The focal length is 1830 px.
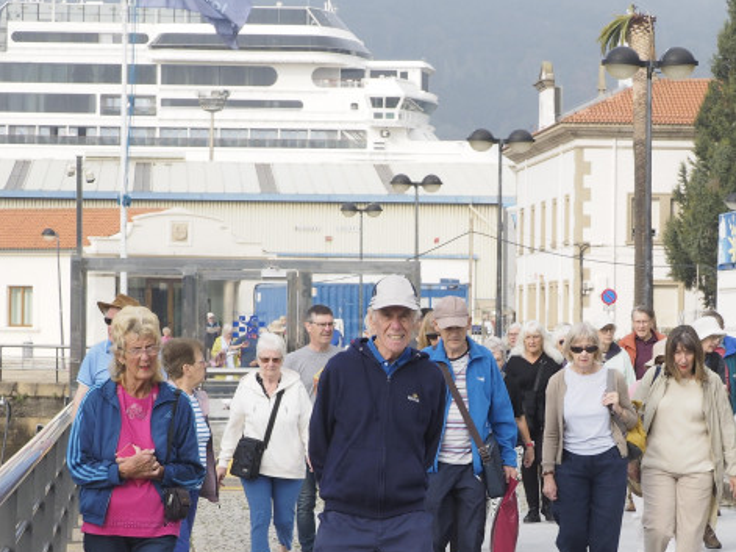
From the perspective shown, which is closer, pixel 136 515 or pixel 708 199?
pixel 136 515

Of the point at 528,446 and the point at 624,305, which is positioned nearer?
the point at 528,446

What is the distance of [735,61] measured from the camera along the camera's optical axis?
59681 mm

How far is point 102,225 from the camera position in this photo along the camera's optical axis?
226 ft

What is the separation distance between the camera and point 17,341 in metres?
62.7

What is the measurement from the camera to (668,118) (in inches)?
2808

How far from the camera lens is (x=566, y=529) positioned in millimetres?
10531

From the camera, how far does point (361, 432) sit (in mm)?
6812

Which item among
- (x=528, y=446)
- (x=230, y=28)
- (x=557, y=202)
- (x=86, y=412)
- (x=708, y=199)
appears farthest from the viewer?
(x=557, y=202)

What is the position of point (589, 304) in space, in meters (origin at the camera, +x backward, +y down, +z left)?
(-70.24, 1.08, -8.53)

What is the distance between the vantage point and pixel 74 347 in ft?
93.6

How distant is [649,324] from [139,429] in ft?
30.2

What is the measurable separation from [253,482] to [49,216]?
185 ft

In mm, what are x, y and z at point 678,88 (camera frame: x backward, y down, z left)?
(-74380, -7579, -12588)

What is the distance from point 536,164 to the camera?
258 ft

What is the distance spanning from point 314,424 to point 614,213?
64.2m

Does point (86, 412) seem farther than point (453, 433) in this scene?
No

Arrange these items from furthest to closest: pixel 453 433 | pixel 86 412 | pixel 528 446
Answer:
pixel 528 446, pixel 453 433, pixel 86 412

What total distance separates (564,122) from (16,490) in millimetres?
64211

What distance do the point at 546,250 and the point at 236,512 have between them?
59.8m

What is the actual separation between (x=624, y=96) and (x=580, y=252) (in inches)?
321

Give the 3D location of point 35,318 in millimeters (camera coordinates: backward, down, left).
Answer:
(-63963, 1478, 11634)

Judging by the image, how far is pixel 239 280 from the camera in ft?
97.3
